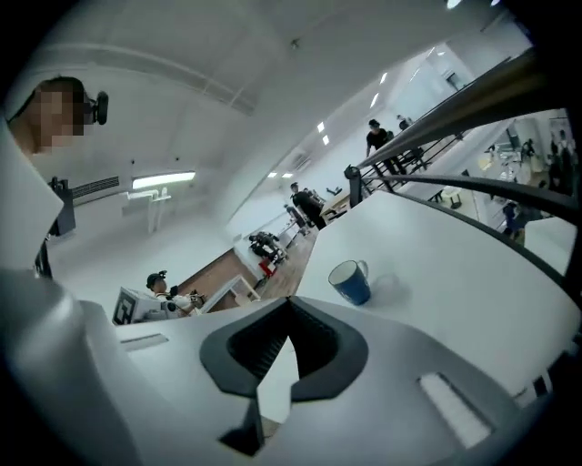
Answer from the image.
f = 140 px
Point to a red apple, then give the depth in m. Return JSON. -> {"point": null, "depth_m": null}
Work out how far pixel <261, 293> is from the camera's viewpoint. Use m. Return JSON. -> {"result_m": 3.30}
